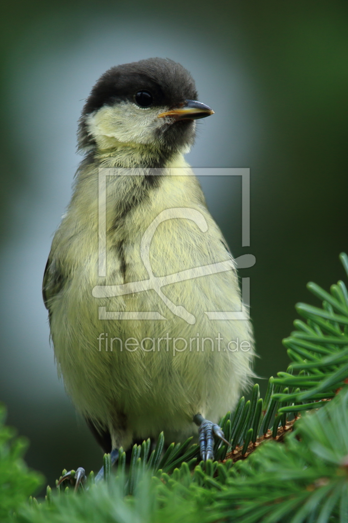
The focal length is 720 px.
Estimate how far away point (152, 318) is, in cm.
17.6
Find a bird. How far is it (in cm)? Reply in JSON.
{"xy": [145, 271], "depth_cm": 17.5}
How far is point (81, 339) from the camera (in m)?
0.181
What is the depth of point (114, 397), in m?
0.192
